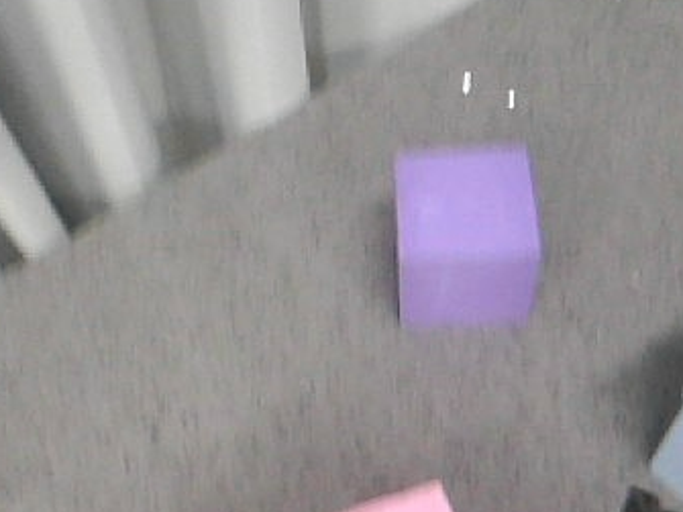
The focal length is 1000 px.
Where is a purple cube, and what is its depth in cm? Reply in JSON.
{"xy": [467, 215], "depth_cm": 43.2}
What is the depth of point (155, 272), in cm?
50.7
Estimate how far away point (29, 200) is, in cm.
49.8
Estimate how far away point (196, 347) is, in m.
0.483
